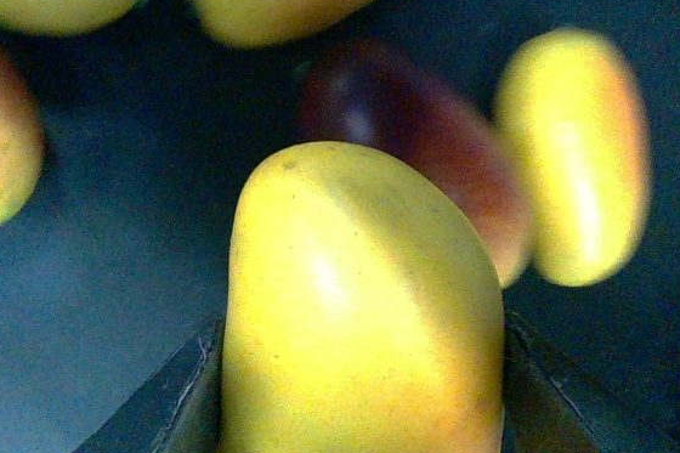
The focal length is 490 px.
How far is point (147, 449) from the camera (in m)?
0.064
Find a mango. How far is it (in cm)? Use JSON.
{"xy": [363, 355], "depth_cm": 7.5}
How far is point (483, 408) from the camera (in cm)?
8.3
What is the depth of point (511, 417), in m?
0.090
